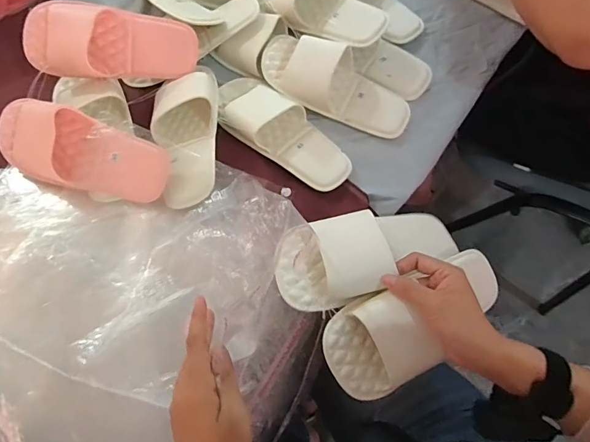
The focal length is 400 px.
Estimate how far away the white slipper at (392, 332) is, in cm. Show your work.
Opposite edges: (328, 368), (498, 283)
Real span across the line of sight ≈ 20.0 cm
Apparent span = √((498 - 328)² + (368 - 283)²) = 190 px
Depth = focal length · real span / apparent span = 400 · 20.0 / 190 = 42.1 cm
